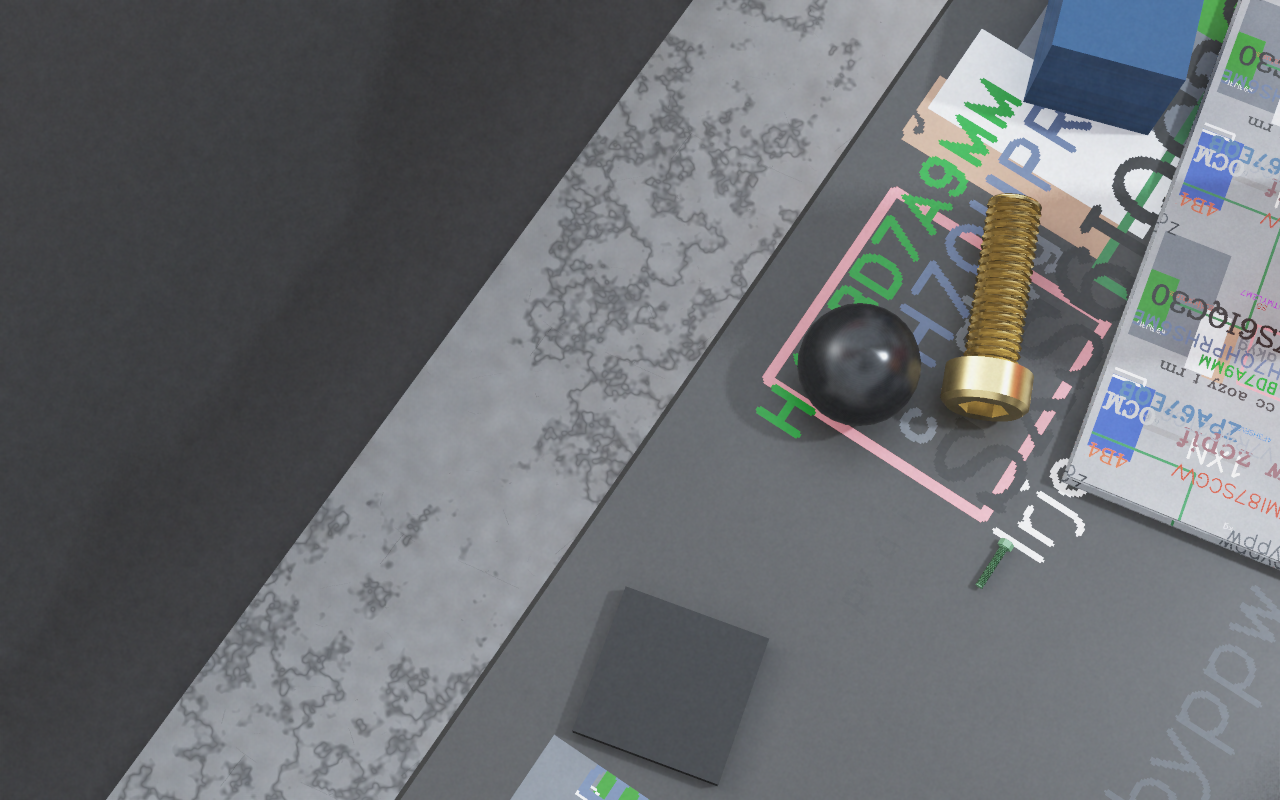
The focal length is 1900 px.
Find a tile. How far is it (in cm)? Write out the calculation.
Pixel: (671, 686)
Edges: (644, 758), (698, 613)
Apparent span = sqrt((698 - 644)^2 + (758 - 613)^2) = 155 px
Physical span ≈ 5.2 cm
Distance from the camera = focal length * physical span / apparent span = 1900 * 5.2 / 155 = 63.7 cm
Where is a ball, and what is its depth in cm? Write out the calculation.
Pixel: (859, 364)
Edges: (797, 364), (920, 364)
Apparent span = 920 - 797 = 123 px
Physical span ≈ 4.2 cm
Distance from the camera = focal length * physical span / apparent span = 1900 * 4.2 / 123 = 64.9 cm
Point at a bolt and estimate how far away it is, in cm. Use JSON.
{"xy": [995, 561], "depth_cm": 66.3}
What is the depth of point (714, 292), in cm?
151.6
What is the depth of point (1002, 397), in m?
0.651
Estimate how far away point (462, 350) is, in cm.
149.9
